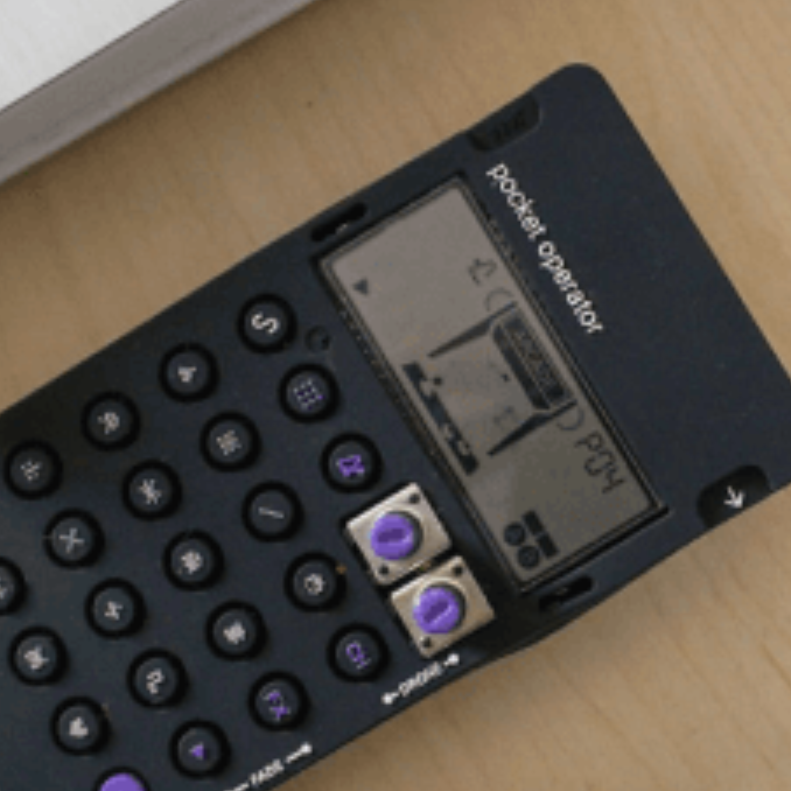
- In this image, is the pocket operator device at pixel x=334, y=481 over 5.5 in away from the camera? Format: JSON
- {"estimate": true}
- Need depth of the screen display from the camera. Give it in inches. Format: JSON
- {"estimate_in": 13.4}
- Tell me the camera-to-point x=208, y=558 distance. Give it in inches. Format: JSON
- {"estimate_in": 13.5}
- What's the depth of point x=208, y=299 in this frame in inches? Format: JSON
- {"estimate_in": 13.5}
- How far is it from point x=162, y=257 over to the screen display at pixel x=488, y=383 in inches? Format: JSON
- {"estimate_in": 1.9}
